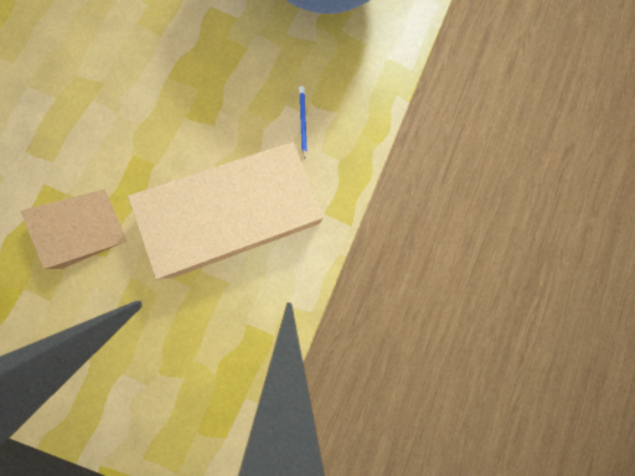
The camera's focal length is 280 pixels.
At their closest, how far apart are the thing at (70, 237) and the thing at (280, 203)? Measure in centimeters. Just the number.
4
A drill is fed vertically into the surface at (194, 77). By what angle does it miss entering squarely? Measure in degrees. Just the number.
0
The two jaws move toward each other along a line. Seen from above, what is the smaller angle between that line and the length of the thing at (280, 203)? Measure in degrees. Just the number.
22
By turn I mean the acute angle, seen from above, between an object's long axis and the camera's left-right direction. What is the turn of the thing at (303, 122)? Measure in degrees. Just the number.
87
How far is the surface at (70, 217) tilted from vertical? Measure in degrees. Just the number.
72
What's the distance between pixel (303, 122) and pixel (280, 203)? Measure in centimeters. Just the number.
14
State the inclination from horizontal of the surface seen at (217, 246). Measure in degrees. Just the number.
0
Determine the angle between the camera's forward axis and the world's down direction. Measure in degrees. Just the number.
8
